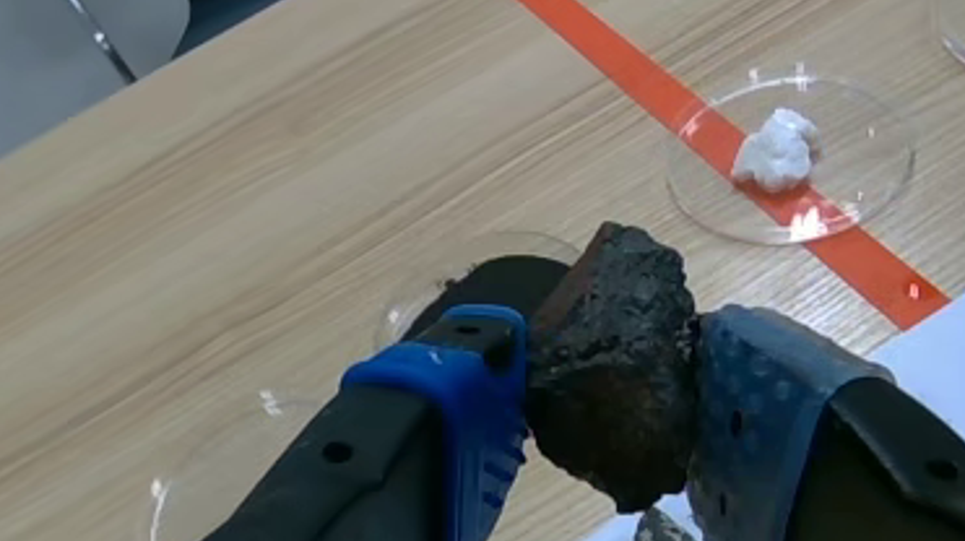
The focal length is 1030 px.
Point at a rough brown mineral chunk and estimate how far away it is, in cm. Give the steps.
Pixel: (615, 336)
Endpoints: (607, 492), (615, 224)
Size in pixels = √((615 - 607)² + (492 - 224)²) = 268 px
Real size ≈ 3.4 cm
Depth = focal length × real size / size in pixels = 1030 × 3.4 / 268 = 13.1 cm
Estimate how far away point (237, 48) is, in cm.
54.8
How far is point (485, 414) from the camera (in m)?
0.121
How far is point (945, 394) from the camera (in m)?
0.314
